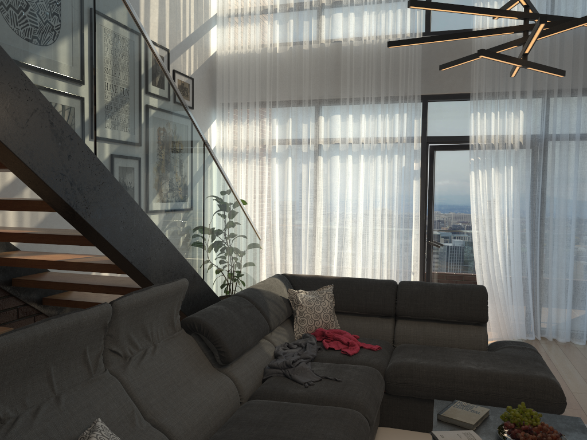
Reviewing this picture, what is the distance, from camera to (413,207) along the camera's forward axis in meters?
5.30

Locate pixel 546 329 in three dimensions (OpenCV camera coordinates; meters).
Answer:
(2.52, 1.09, 5.07)

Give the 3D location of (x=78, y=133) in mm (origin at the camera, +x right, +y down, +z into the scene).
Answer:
(-899, -363, 2128)

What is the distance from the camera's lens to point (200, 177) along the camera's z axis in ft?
10.5

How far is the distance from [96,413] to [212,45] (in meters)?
4.88

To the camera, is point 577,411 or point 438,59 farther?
point 438,59

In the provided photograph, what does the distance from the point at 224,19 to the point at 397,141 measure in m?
2.39

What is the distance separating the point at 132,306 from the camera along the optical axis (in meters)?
2.19

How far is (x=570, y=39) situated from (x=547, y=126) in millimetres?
825

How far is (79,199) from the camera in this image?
6.83ft

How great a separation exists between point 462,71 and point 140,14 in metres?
3.22

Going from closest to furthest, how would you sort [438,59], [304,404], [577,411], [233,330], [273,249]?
1. [304,404]
2. [233,330]
3. [577,411]
4. [438,59]
5. [273,249]

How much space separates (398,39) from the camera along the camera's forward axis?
5375 millimetres

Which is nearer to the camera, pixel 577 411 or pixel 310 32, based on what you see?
pixel 577 411

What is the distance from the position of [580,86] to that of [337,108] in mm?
2375

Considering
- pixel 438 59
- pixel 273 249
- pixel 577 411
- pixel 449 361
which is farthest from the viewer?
pixel 273 249

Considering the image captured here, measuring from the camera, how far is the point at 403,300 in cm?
377

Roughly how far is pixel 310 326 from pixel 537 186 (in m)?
2.81

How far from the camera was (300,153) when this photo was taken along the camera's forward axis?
18.8 feet

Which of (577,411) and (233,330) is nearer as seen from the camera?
(233,330)

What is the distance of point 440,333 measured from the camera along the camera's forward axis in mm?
3626

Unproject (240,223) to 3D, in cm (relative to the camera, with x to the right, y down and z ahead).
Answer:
(-40, 3, 384)

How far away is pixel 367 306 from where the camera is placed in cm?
382
